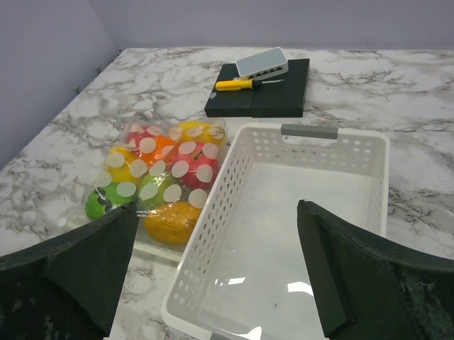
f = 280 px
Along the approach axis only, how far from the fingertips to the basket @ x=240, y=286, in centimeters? 4.0cm.
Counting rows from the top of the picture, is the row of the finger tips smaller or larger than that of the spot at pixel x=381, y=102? Larger.
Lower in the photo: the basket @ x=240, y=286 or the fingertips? The basket @ x=240, y=286.
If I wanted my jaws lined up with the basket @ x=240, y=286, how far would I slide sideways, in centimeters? 2.1cm right.
